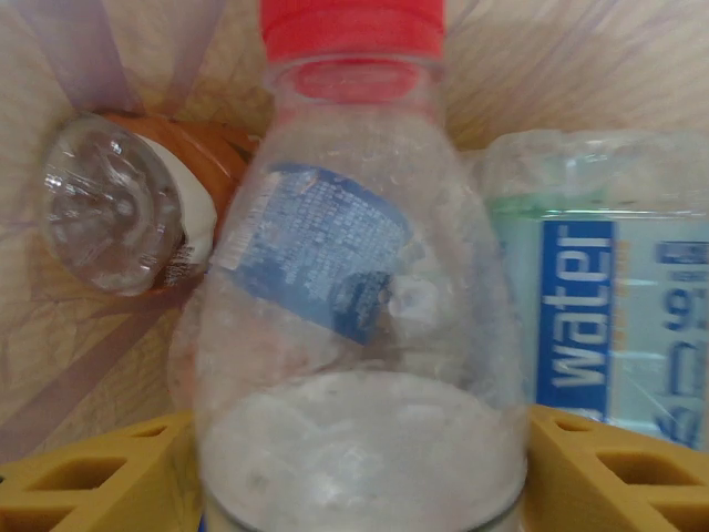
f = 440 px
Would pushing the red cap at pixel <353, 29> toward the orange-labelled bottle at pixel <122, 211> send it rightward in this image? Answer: no
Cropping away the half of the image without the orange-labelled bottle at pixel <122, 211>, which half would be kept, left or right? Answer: left
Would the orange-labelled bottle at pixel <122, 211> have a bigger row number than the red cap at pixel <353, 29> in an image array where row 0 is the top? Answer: yes
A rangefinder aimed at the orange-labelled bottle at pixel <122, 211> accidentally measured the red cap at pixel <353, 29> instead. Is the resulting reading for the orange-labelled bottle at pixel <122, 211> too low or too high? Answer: too low
